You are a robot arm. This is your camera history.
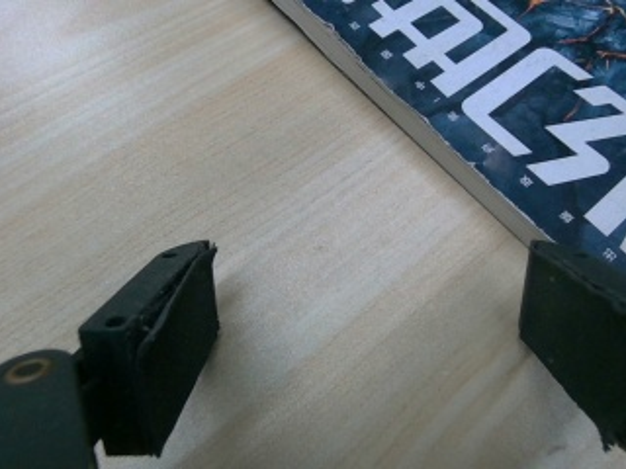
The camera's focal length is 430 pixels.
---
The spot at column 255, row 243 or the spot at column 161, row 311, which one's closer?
the spot at column 161, row 311
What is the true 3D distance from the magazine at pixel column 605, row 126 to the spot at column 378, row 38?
7 centimeters
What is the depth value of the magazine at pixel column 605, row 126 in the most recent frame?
12 centimeters
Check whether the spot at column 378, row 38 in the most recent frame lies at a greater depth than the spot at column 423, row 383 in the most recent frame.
yes
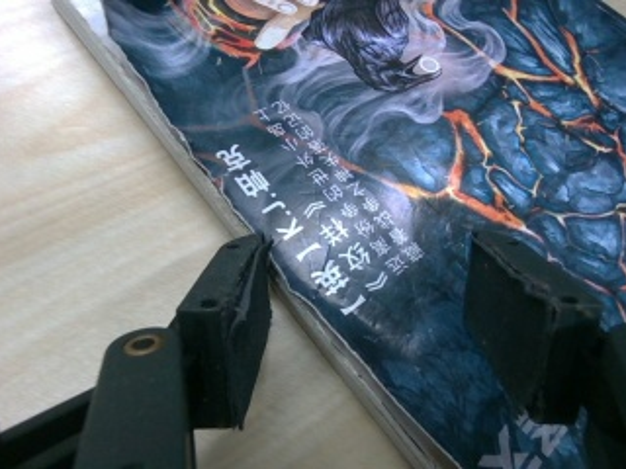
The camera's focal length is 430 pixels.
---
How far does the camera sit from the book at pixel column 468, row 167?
12 centimeters
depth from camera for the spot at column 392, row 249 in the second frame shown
10 centimeters
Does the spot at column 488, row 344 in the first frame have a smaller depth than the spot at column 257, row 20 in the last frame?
yes
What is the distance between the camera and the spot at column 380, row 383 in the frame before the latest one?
10 centimeters
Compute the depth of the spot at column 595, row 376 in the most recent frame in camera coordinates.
6 centimeters
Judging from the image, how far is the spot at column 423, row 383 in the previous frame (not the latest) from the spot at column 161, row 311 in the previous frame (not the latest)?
6 centimeters
